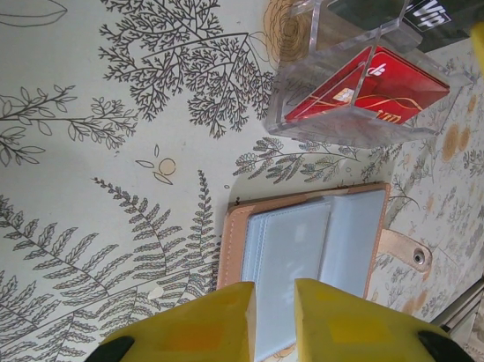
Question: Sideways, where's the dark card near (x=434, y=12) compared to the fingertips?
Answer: Just about 78mm right.

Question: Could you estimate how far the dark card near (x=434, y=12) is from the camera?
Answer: It's 166mm away.

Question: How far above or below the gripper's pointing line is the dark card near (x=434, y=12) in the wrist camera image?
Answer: 69mm up in the tool frame.

